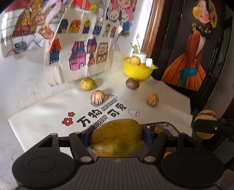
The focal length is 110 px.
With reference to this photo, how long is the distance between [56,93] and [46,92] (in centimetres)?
4.2

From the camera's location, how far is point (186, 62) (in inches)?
33.64

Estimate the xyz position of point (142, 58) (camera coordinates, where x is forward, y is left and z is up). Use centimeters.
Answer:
(54.6, -13.4, 23.6)

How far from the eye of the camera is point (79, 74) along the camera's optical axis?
400mm

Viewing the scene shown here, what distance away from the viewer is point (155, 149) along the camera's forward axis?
0.236ft

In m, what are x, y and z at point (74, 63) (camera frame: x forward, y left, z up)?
(0.361, 0.161, 0.140)

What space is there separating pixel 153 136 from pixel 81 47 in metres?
0.377

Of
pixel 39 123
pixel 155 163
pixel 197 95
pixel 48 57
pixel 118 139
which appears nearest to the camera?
pixel 155 163

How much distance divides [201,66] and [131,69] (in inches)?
36.34

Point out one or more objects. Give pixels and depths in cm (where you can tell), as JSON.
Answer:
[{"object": "yellow fruit", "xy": [88, 83], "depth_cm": 38.8}, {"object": "large yellow-green mango", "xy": [117, 137], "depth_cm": 11.2}, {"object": "yellow bowl", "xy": [137, 71], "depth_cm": 55.3}, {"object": "dark painting", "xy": [190, 51], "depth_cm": 78.4}, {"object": "brown fruit", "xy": [132, 83], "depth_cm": 48.5}, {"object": "white cloth", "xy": [161, 95]}]

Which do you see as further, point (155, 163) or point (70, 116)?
point (70, 116)

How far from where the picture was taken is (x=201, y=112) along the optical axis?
13.4 cm

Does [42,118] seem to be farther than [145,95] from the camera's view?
No

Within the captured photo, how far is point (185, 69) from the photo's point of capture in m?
0.896

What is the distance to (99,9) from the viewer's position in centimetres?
30.5

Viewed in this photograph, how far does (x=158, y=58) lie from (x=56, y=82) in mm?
811

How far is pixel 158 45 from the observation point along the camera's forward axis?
699mm

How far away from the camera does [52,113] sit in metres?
0.276
